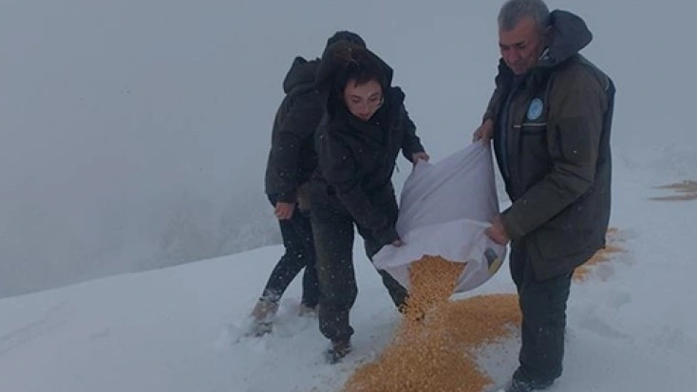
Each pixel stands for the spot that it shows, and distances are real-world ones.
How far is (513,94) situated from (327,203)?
47.7 inches

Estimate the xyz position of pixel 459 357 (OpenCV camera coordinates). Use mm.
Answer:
(582, 853, 3524)

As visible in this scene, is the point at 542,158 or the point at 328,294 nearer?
the point at 542,158

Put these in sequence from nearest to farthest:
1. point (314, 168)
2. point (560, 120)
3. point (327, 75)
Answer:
point (560, 120), point (327, 75), point (314, 168)

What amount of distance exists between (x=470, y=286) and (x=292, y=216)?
1266 mm

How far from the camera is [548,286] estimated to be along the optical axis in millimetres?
3144

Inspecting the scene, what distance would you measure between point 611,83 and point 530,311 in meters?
1.16

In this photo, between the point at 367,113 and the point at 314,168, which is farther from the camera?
the point at 314,168

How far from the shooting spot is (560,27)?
283 cm

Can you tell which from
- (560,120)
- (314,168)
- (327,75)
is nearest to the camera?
(560,120)

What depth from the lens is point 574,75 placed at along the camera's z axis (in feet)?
9.24

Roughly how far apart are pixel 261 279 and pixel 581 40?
3.68m

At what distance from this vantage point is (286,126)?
391 cm

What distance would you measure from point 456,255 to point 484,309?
90 cm

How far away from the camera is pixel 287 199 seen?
4.08 meters

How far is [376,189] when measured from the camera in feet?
12.1

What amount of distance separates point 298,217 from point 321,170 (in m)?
0.77

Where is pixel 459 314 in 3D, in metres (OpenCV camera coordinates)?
(0.66, 0.71, 3.97)

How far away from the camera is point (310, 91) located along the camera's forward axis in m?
3.86

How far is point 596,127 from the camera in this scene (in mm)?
2848

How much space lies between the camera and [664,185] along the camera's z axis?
1194 cm

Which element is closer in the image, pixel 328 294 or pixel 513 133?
pixel 513 133

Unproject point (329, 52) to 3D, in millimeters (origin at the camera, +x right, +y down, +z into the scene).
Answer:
(-88, -706, 3365)
